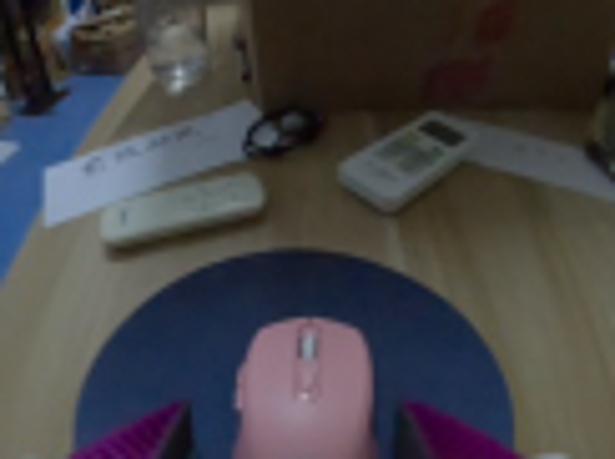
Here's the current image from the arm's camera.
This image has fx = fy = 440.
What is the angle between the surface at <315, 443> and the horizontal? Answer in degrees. 7
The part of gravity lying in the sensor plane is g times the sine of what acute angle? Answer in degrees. 46
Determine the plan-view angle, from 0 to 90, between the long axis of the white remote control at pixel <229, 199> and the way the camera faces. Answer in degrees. 72
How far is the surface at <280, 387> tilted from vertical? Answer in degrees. 74
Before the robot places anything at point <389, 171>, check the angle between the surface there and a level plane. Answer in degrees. 3
